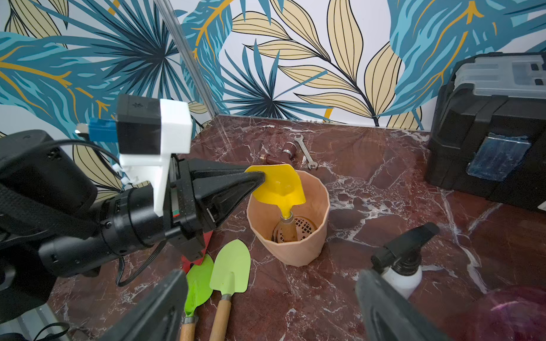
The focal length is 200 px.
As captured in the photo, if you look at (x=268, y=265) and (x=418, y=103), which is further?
(x=418, y=103)

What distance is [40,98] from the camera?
0.46 m

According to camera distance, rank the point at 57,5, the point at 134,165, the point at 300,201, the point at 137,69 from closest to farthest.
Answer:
the point at 134,165 → the point at 300,201 → the point at 57,5 → the point at 137,69

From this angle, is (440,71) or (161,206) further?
(440,71)

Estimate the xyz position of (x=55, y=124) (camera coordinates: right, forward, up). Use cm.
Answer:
(-54.7, 49.1, 10.8)

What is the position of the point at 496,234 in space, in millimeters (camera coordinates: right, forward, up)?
(375, 341, -101)

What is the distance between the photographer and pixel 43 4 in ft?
1.43

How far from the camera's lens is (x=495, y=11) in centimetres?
36.6

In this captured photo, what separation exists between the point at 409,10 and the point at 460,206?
387 mm

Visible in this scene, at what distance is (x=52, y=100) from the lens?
478 mm

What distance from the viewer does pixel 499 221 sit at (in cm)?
35.2

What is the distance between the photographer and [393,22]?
43.8 centimetres

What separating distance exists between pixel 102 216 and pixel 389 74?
620 mm

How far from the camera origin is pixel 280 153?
0.60m

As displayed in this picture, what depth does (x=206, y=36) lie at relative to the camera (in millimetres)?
672

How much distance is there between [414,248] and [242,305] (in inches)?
11.60

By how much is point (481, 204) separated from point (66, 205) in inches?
23.39

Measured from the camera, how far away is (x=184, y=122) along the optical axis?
0.459 ft

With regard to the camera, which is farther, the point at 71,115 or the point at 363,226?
the point at 71,115

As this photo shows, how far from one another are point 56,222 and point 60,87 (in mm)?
545

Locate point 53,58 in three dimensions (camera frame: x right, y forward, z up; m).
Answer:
(-0.528, 0.465, 0.251)

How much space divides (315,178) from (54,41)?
0.68 meters

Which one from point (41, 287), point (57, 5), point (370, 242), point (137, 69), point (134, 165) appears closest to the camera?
point (134, 165)
